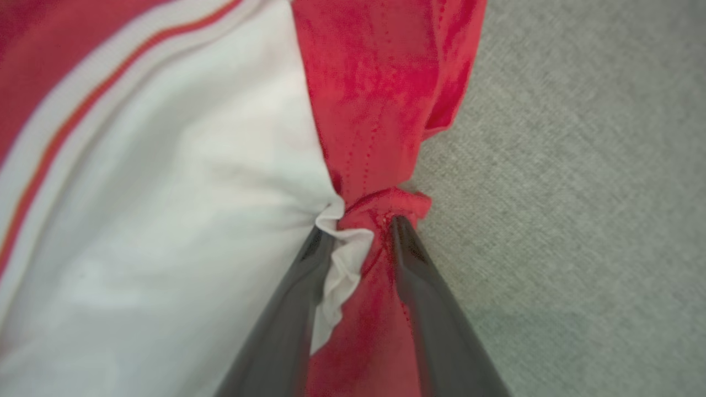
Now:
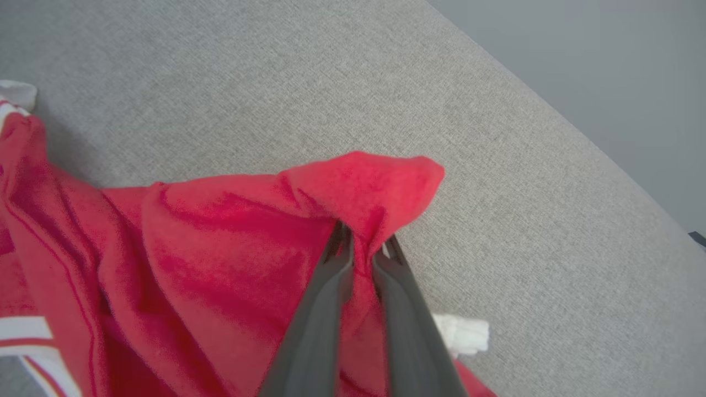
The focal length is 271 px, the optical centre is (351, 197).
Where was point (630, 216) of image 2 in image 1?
out of view
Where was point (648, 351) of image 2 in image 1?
out of view
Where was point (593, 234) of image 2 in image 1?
out of view
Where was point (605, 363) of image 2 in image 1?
out of view
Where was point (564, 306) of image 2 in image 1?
out of view
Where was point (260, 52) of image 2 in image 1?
out of view
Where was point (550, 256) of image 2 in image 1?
out of view
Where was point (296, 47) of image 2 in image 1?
out of view
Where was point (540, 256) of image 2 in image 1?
out of view
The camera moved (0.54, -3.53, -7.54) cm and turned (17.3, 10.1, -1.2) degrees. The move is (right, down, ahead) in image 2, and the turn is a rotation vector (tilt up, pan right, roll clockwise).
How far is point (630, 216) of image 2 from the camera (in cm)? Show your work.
In image 1: out of view, so can't triangulate
Depth by eye ≈ 21.7 cm
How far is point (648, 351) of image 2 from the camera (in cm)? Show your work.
In image 1: out of view, so can't triangulate
Depth by eye ≈ 19.2 cm
